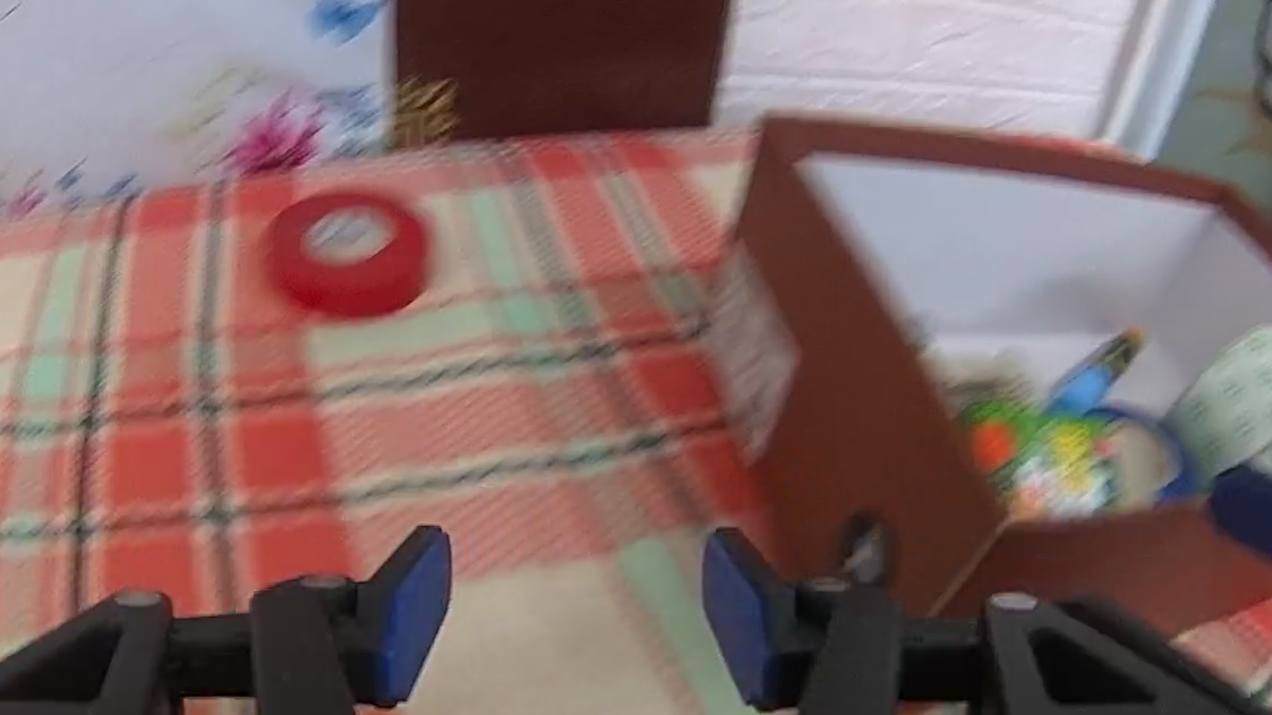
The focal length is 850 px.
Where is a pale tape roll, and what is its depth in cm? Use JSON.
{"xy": [1260, 400], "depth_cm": 24.8}
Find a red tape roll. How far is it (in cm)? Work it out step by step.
Location: (347, 265)
Edges: (264, 254), (433, 254)
Span in the image = 433 − 264 = 169 px
Physical span ≈ 7.1 cm
Distance = focal length × physical span / span in the image = 850 × 7.1 / 169 = 35.7 cm
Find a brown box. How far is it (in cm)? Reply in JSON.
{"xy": [870, 436], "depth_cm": 21.4}
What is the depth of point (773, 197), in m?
0.273
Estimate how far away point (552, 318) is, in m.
0.348
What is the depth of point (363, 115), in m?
0.433
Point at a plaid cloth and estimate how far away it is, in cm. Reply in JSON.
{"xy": [31, 413], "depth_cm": 26.8}
